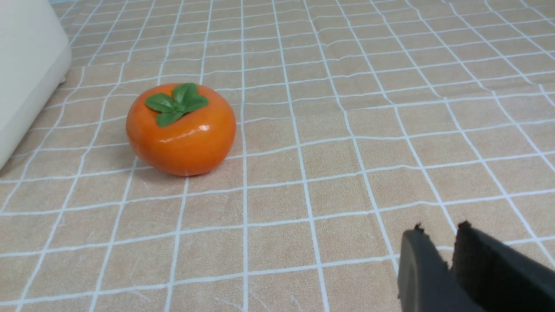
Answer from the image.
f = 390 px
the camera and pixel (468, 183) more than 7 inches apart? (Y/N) Y
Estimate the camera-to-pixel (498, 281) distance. 3.4 inches
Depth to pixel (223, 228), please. 11.3 inches
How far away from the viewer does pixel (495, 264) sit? 3.5 inches
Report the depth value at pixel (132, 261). 10.7 inches
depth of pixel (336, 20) 21.7 inches
